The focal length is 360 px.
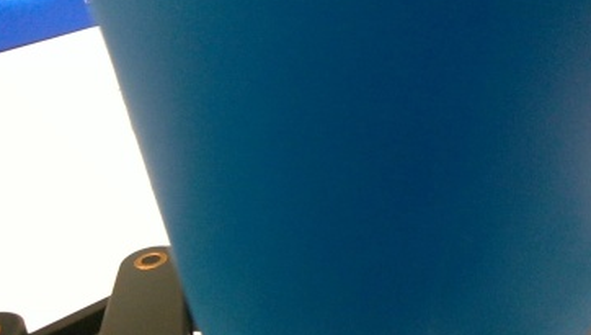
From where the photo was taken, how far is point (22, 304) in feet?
0.44

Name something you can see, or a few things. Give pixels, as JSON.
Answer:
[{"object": "bottle", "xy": [389, 165]}]

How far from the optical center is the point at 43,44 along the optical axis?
1.292 ft

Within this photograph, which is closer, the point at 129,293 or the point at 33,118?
the point at 129,293

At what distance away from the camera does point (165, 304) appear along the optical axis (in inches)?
2.79

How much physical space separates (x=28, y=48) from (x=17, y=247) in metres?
0.32

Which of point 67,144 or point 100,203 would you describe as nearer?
point 100,203

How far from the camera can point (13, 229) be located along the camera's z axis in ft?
0.55

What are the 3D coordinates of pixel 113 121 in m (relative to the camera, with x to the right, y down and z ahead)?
(-0.123, -0.031, 0.246)

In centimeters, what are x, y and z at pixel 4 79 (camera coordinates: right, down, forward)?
(-25.2, -7.6, 31.8)

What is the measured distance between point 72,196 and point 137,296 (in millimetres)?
137

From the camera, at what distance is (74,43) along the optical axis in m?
0.39

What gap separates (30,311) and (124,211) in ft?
0.18

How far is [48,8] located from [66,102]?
19.6cm

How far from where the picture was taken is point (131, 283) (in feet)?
0.25

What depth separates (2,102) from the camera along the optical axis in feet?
0.92

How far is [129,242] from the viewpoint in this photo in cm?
15.6
